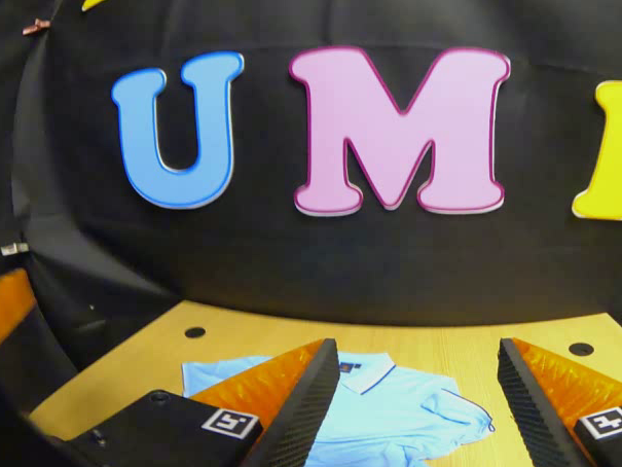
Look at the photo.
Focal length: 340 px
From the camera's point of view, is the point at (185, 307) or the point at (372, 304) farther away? The point at (185, 307)
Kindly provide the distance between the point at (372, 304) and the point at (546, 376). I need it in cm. 58.4 cm
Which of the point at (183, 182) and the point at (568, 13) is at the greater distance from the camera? The point at (183, 182)
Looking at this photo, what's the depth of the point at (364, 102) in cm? 47.5 cm
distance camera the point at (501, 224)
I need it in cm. 50.0 cm
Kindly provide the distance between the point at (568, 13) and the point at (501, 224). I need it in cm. 46.6 cm
